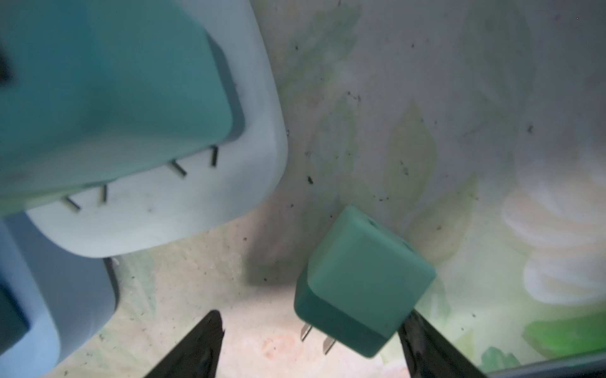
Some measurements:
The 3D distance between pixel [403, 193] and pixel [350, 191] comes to 25 mm.
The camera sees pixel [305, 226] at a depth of 106 mm.
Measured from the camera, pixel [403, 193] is 99 mm away.
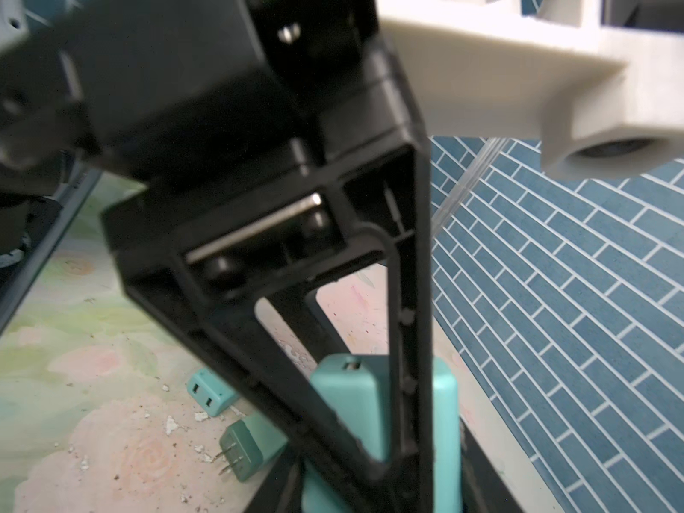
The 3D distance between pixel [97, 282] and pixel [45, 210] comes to 90 mm.
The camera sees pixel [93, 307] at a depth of 318 mm.
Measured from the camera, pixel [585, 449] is 459 mm away.
